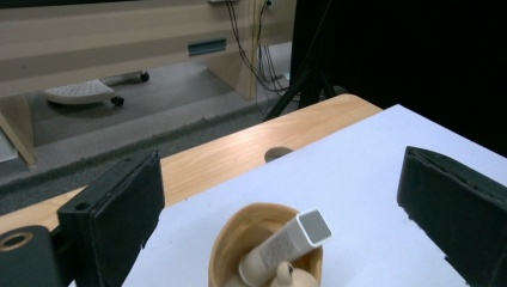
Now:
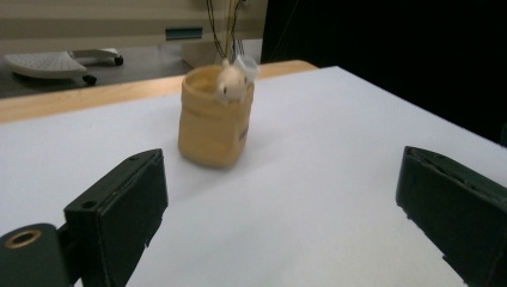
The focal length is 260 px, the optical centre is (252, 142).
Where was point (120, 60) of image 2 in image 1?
[145, 76]
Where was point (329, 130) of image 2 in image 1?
[417, 241]
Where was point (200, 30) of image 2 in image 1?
[223, 41]
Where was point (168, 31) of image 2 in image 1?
[190, 47]
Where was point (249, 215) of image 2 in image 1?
out of view
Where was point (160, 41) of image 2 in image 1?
[183, 58]
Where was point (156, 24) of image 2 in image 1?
[178, 41]
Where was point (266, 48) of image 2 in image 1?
[295, 56]
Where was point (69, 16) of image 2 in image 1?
[91, 45]
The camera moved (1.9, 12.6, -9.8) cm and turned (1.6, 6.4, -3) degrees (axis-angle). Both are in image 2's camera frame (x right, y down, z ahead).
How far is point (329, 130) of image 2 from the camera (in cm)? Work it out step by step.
Same point in image 1: (417, 241)
Lens distortion: small
Corrected for the turn = (417, 241) rotated by (-1.6, -6.4, 3) degrees = (375, 251)
Shift in y = 251 - 130 = 121 px
Pixels from centre = 251 - 142 = 109 px
Depth = (focal length · move down - pixels from centre · move ahead) / shift = (260 · 12.6 - 109 · (-9.8)) / 121 = (3276 - (-1068.2)) / 121 = 4344.2 / 121 = 35.9 cm
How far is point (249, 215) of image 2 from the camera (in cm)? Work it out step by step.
Same point in image 1: out of view, so can't triangulate
Depth by eye ≈ 22.4 cm
